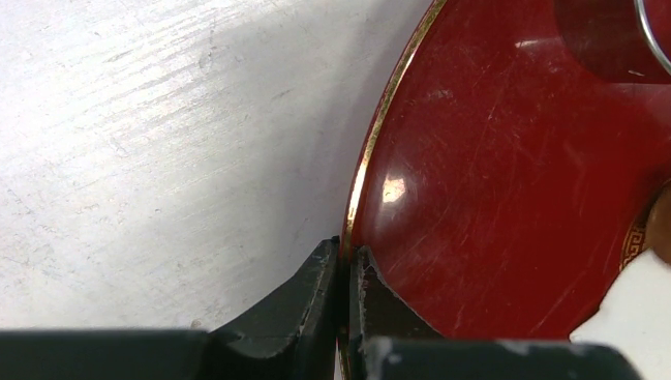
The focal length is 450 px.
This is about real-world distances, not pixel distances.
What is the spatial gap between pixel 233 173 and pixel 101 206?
0.129ft

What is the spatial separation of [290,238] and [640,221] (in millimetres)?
134

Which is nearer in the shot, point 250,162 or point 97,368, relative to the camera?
point 97,368

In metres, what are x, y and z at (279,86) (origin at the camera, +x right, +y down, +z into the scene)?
(-0.016, -0.030, 0.133)

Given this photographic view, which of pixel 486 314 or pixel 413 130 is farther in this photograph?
pixel 486 314

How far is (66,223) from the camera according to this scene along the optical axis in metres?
0.135

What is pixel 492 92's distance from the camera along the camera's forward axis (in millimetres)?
144

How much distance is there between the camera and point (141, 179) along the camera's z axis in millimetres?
135

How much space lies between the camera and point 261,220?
14.3cm

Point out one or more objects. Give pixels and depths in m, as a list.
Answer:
- plate (504, 155): 0.151 m

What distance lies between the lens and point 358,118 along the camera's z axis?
13.9 centimetres

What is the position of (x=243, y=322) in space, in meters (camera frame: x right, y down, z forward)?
(-0.017, 0.024, 0.082)

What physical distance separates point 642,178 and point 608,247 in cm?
2.9

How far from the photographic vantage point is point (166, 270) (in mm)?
143

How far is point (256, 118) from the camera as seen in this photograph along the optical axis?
135 mm

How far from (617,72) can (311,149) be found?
0.104 metres

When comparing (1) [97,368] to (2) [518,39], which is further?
(2) [518,39]

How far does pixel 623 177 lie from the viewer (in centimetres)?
15.9
